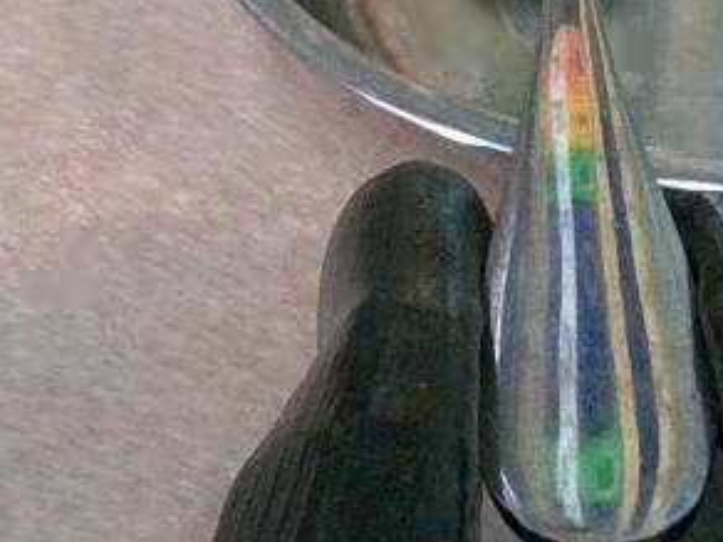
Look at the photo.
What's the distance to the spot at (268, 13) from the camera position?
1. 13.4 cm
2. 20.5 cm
1.
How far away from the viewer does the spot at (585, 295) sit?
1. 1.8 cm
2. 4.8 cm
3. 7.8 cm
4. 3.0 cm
3.
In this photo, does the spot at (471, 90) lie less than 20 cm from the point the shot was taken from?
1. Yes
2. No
1.
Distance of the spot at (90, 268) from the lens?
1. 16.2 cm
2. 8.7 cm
1.
